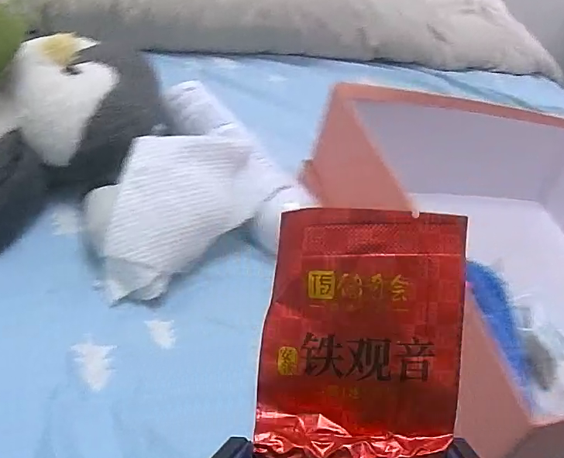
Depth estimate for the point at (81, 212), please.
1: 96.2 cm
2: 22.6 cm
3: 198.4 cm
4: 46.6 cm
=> 4
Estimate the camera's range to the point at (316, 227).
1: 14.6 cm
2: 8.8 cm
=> 1
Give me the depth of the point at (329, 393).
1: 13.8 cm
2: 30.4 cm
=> 1
